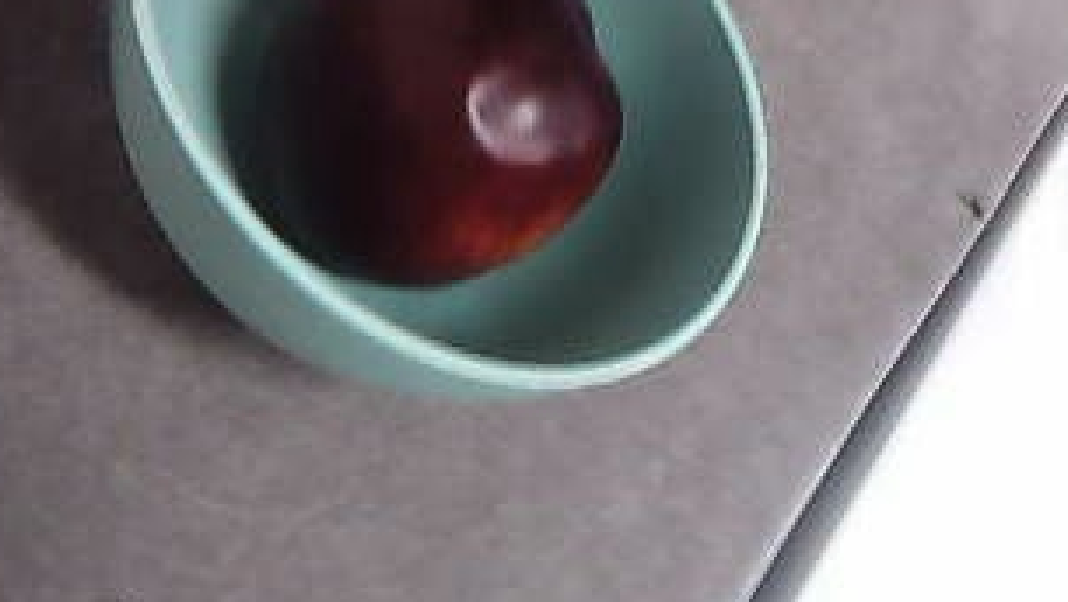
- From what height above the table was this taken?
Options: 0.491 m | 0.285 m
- 0.285 m
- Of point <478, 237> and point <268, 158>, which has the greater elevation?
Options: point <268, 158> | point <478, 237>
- point <478, 237>
